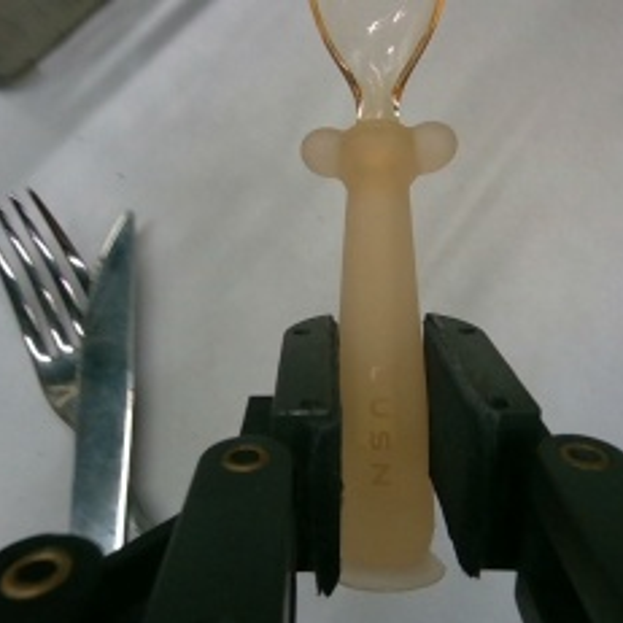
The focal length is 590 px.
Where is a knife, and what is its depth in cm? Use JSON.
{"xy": [98, 505], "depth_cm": 14.3}
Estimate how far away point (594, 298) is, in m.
0.164
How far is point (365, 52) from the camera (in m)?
0.091
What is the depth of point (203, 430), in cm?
15.3
